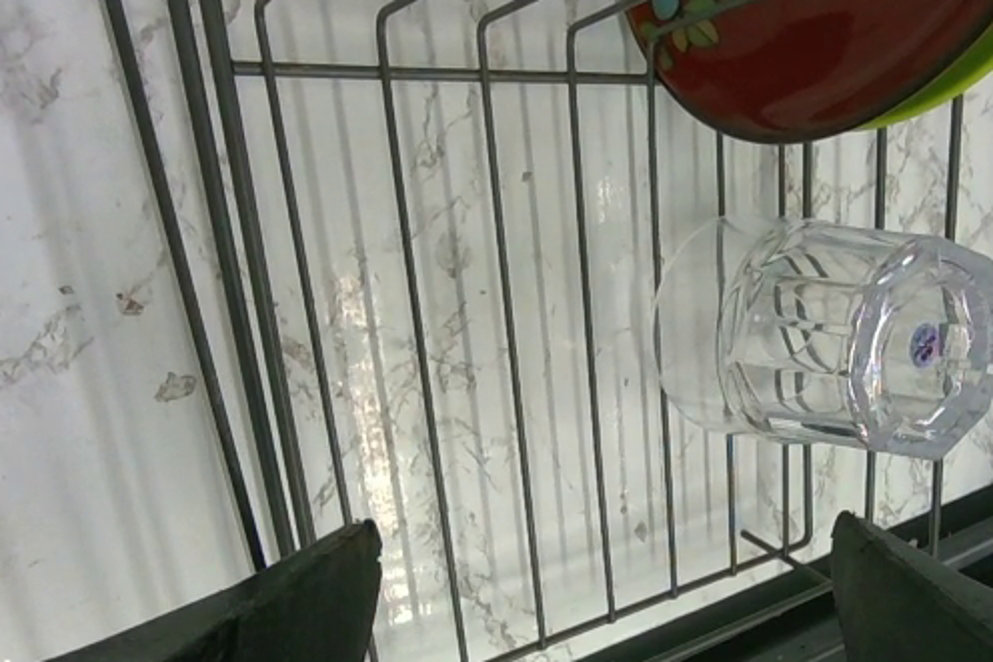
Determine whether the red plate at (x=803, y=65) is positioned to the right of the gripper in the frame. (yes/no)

Yes.

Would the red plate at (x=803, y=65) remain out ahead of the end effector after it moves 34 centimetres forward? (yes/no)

No.

